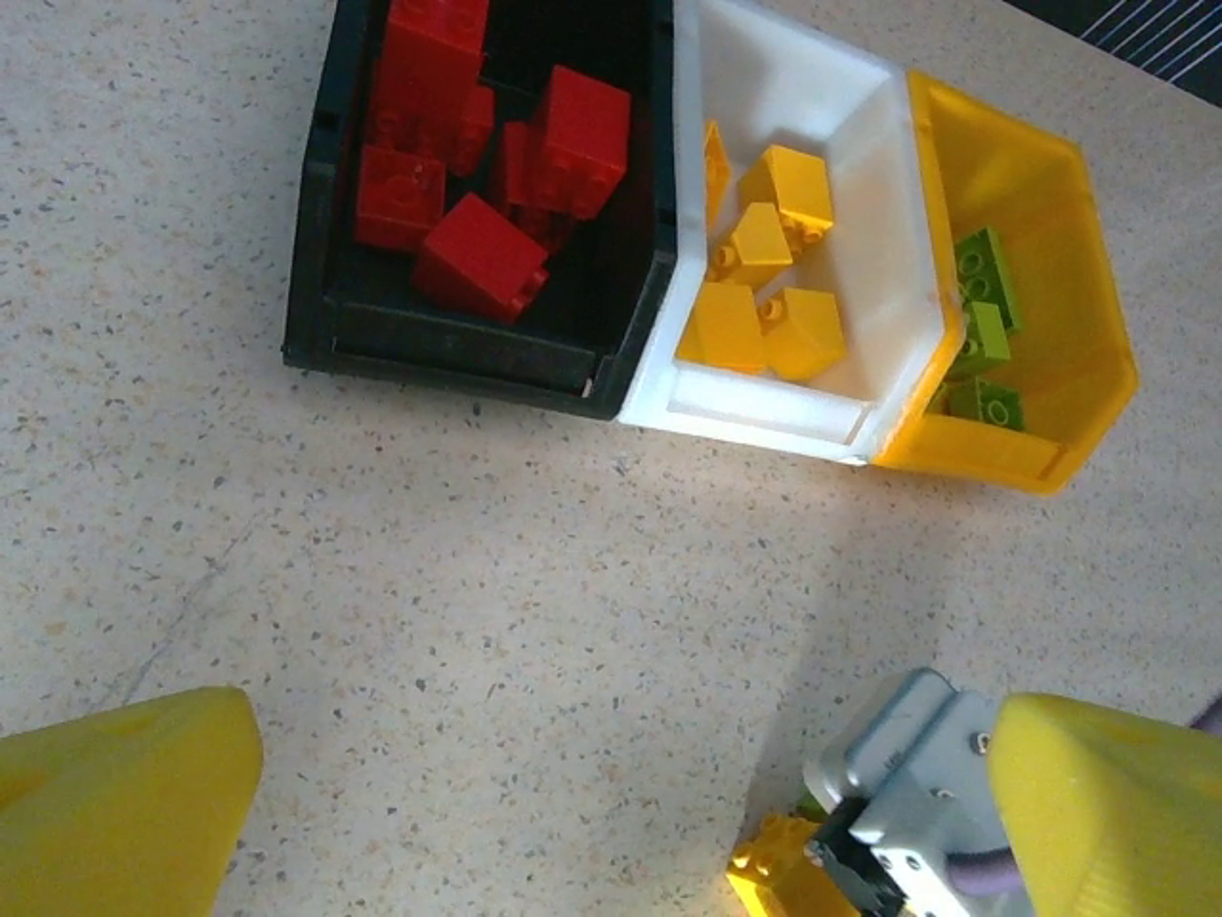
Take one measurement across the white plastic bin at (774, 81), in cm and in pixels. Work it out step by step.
True span ≈ 18.5 cm
Opposite edges: (771, 448), (828, 38)
Span in pixels = √((828 − 771)² + (448 − 38)²) = 414 px
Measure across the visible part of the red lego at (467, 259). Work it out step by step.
True span ≈ 4.3 cm
Opposite edges: (431, 230), (525, 305)
Span in pixels = √((525 − 431)² + (305 − 230)²) = 120 px
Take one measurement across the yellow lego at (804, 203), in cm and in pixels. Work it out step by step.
True span ≈ 4.8 cm
Opposite edges: (760, 160), (830, 228)
Span in pixels = √((830 − 760)² + (228 − 160)²) = 98 px
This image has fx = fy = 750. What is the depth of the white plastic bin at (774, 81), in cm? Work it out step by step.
Distance from the camera = focal length × true span / span in pixels = 750 × 18.5 / 414 = 33.5 cm
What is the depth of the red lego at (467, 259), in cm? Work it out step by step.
Distance from the camera = focal length × true span / span in pixels = 750 × 4.3 / 120 = 26.9 cm
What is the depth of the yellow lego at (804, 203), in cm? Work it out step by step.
Distance from the camera = focal length × true span / span in pixels = 750 × 4.8 / 98 = 36.7 cm
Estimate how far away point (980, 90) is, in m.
0.514
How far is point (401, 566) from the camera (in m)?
0.265
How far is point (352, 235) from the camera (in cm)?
28.5
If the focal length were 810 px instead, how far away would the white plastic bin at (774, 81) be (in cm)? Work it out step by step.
Distance from the camera = focal length × true span / span in pixels = 810 × 18.5 / 414 = 36.2 cm
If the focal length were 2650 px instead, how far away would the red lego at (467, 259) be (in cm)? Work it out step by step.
Distance from the camera = focal length × true span / span in pixels = 2650 × 4.3 / 120 = 95.0 cm
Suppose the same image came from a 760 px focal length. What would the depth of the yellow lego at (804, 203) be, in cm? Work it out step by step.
Distance from the camera = focal length × true span / span in pixels = 760 × 4.8 / 98 = 37.2 cm
